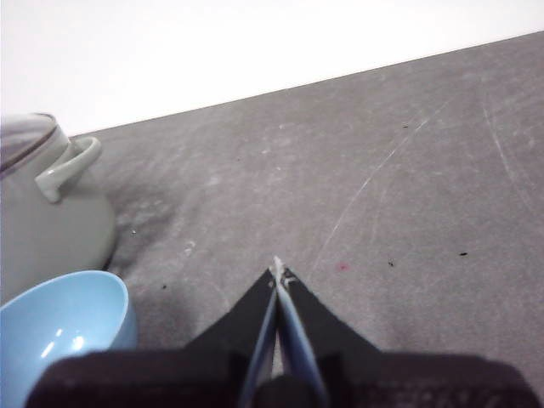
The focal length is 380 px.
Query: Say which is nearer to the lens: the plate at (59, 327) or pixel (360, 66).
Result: The plate at (59, 327) is nearer the lens.
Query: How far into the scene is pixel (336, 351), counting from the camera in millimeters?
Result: About 79 millimeters from the camera.
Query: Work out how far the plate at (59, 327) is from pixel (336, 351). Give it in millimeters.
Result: About 282 millimeters.
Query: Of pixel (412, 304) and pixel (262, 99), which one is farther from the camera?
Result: That would be pixel (262, 99).
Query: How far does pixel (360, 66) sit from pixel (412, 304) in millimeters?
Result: 567 millimeters or so.
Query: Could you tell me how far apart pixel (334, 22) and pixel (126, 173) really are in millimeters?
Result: I'd say 440 millimeters.
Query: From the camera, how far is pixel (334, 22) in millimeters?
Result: Somewhere near 680 millimeters.
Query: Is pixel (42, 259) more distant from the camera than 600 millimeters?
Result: no
